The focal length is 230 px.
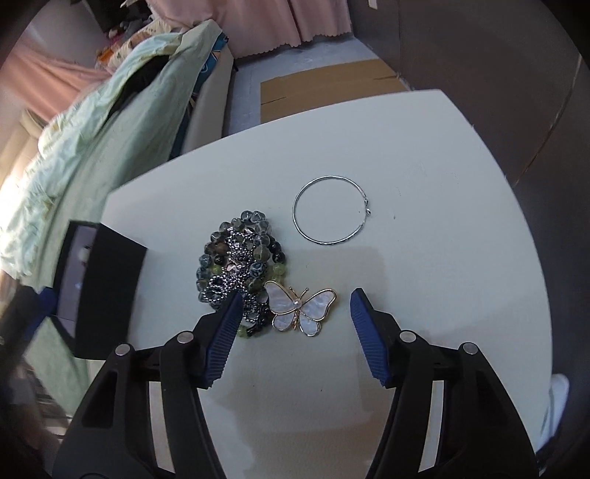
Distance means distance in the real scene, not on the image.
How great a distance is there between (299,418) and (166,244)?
0.571 ft

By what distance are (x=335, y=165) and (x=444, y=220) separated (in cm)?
8.8

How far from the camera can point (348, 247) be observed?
0.456 ft

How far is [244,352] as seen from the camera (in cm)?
13.0

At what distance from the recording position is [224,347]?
0.08m

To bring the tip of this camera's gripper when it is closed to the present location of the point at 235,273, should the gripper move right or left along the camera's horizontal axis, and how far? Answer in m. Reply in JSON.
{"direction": "left", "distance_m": 0.040}

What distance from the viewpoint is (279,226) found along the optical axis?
6.20 inches

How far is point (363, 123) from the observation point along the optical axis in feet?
0.56

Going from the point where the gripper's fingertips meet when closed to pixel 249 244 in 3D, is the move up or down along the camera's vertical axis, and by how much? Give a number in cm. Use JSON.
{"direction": "up", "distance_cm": 3.1}

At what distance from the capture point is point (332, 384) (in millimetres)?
110

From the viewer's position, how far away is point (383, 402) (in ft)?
0.32

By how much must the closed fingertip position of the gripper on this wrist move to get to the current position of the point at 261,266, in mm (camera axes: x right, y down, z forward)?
(-21, -19, 6)

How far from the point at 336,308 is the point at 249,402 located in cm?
8.6

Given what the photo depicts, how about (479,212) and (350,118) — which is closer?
(479,212)

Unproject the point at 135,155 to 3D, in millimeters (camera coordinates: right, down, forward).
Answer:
(-304, -154, 332)

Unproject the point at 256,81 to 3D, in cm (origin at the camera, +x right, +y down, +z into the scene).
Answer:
(-22.8, -90.0, 107.9)

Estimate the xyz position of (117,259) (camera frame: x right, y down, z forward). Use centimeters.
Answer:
(-15.4, 2.0, 15.1)

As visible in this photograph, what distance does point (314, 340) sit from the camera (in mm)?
123

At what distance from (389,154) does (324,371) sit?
157 mm

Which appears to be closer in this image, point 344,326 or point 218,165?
point 344,326

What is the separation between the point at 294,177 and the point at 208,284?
0.328 feet

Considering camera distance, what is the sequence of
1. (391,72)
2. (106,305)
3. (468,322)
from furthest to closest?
(391,72)
(106,305)
(468,322)

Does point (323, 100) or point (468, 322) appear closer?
point (468, 322)

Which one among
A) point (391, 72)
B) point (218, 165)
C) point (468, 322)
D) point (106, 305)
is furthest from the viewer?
point (391, 72)

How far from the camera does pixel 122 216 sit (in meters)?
0.22

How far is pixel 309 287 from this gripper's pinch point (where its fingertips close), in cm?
1.2

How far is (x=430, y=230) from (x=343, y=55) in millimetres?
1393
